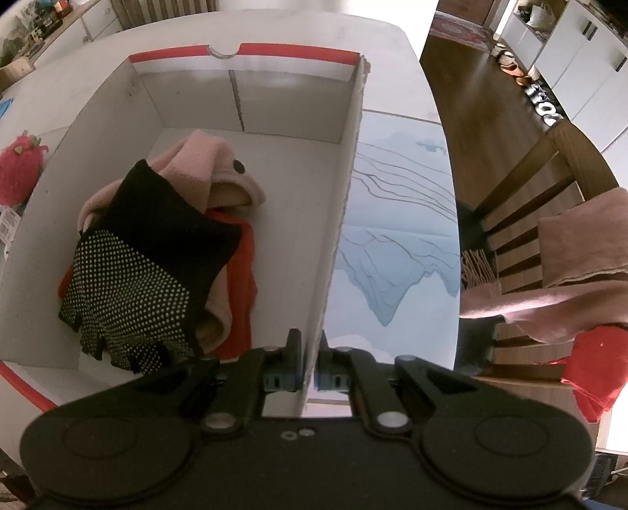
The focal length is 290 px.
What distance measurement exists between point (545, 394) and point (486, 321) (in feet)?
2.658

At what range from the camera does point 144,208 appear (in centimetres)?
14.6

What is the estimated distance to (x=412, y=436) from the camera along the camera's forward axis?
5.1 cm

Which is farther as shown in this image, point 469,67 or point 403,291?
point 469,67

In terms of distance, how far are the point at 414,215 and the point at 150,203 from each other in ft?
0.685

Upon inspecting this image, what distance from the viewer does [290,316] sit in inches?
8.49

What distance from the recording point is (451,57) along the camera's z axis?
143.7cm

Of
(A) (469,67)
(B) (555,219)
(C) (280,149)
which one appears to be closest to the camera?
(C) (280,149)

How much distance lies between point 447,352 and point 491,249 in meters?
0.491

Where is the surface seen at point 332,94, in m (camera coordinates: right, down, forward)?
(0.019, -0.139, 0.203)

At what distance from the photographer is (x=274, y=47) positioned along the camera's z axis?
16.7 cm

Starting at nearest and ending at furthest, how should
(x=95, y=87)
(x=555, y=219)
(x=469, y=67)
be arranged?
(x=95, y=87)
(x=555, y=219)
(x=469, y=67)

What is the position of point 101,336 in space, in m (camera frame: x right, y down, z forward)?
(-0.151, 0.049, 0.169)

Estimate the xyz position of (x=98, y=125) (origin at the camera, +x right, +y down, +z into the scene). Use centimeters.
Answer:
(-17.4, -11.9, 17.3)

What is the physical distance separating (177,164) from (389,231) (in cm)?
17.2

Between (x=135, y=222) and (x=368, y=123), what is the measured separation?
9.57 inches

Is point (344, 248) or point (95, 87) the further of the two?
point (95, 87)

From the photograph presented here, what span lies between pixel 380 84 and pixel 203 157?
25.9cm

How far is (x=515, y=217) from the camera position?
0.498 m

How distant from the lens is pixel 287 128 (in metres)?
0.251

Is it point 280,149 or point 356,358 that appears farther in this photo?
point 280,149

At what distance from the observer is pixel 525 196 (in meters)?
1.112

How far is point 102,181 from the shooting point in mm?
199
